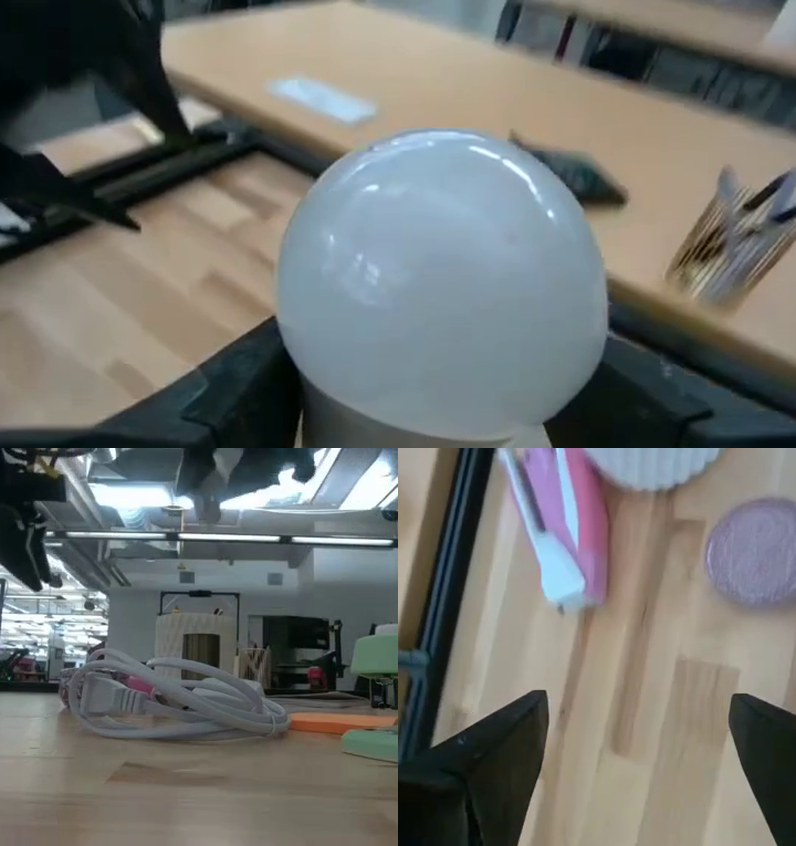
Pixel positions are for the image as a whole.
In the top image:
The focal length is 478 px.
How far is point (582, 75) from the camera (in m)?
1.071
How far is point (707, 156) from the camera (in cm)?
79.7
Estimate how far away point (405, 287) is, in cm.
6.8
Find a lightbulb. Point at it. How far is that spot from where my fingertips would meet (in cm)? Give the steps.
Where the fingertips would meet: pixel (423, 331), depth: about 10.9 cm
Lightbulb: pixel (440, 281), depth: about 6.7 cm
Ahead = object depth - fingertip depth = 6.7 - 10.9 = -4.2 cm
Right of the fingertips: about -0.2 cm
Down from the fingertips: about -1.4 cm
Total distance = sqrt(ahead^2 + right^2 + down^2) = sqrt((-4.2)^2 + (-0.2)^2 + (-1.4)^2) = 4.4 cm
